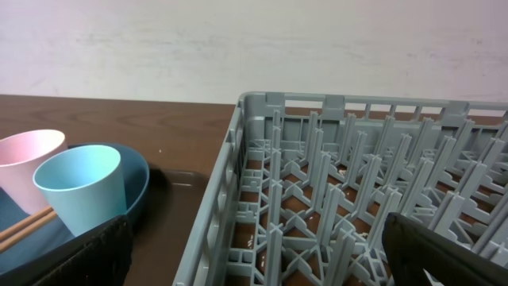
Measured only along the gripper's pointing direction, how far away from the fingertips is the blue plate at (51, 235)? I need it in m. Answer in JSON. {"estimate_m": 0.141}
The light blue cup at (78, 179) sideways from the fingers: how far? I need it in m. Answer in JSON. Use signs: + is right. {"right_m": -0.194}
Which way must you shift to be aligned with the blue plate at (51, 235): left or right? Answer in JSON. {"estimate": "left"}
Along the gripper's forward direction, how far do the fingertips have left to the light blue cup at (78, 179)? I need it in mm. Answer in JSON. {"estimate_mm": 168}
